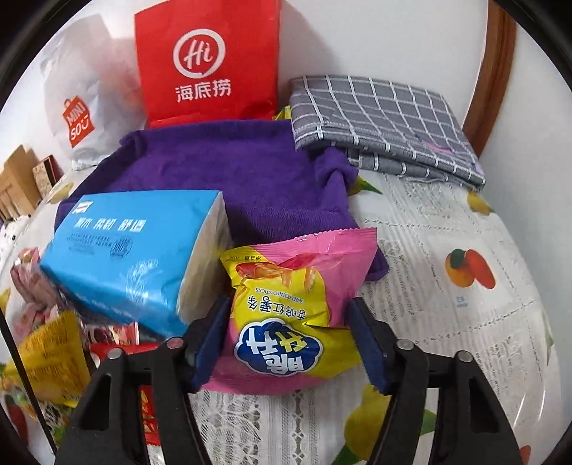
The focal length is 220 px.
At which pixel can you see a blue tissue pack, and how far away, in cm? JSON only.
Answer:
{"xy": [132, 250], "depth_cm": 9.7}

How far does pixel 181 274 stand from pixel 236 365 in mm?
49

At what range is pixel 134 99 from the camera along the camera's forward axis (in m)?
0.258

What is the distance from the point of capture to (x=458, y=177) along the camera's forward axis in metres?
0.260

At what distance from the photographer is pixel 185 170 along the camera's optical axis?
0.249m

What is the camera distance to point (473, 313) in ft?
0.452

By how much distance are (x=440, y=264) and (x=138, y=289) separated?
23.2 centimetres

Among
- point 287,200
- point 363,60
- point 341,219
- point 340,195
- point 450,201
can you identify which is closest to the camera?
point 341,219

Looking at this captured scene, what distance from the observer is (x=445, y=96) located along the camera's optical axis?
315 millimetres

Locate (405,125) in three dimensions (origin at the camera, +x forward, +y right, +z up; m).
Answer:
(0.290, 0.190, 0.195)

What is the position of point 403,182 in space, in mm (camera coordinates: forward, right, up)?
(260, 152, 81)

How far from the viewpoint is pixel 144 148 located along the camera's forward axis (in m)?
0.286

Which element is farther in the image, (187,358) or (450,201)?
(450,201)

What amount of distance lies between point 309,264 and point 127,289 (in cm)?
9.2

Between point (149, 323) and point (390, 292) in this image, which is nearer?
point (149, 323)

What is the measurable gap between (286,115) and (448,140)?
0.289 meters

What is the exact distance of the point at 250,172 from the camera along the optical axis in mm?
246

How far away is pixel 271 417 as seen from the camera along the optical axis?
96mm
